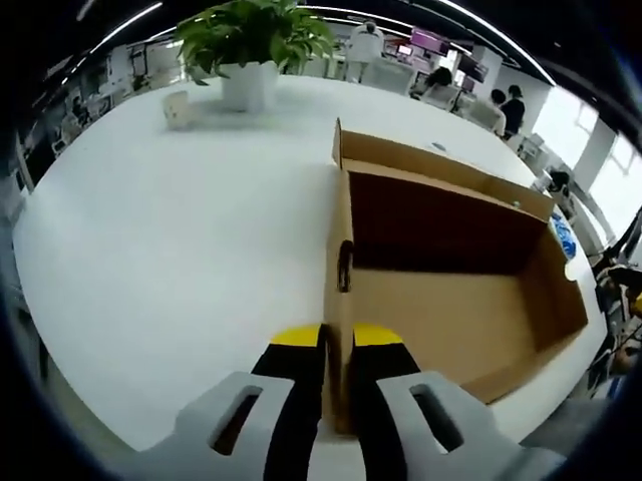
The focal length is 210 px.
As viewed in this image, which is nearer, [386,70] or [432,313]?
[432,313]

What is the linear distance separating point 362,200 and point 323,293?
85 millimetres

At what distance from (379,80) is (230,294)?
7.239 feet

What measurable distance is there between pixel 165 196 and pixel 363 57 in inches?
103.93

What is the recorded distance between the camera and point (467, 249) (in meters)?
0.202

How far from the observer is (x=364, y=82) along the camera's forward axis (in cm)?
164.3

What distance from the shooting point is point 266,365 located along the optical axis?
7.2cm

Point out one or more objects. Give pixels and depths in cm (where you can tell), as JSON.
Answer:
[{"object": "brown cardboard shoe box", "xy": [451, 321], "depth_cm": 17.2}, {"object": "small cup", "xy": [179, 108], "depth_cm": 31.5}, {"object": "table", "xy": [161, 230], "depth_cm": 19.2}, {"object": "potted plant", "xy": [251, 35]}]

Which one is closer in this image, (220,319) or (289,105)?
(220,319)

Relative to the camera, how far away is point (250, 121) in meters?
0.379

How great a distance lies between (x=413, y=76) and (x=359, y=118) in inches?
72.04

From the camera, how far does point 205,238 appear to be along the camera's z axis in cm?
19.7

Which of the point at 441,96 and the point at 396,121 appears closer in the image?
the point at 396,121

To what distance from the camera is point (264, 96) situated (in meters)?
0.405

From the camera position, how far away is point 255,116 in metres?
0.398

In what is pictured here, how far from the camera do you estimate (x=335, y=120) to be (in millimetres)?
426

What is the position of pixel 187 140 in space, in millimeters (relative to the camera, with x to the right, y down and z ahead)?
(-277, -188, 317)

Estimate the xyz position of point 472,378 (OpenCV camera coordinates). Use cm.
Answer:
(13.6, 13.4, 13.6)
